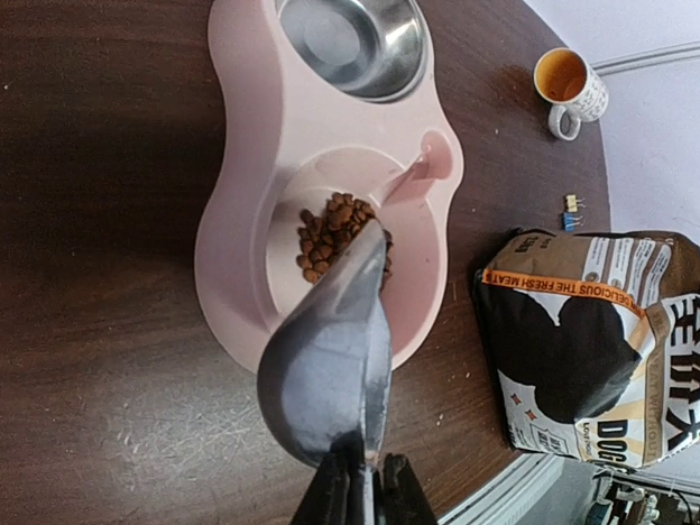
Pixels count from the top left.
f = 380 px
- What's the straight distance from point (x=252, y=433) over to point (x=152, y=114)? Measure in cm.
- I'd say 19.7 cm.
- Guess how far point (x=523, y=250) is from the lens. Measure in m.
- Roughly 0.337 m.
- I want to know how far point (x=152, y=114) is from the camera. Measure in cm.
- It's about 18.0 cm away.
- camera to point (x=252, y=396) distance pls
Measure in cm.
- About 21.5 cm from the camera.
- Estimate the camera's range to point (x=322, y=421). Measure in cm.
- Roughly 8.5 cm.
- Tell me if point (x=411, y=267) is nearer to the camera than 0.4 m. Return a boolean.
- True
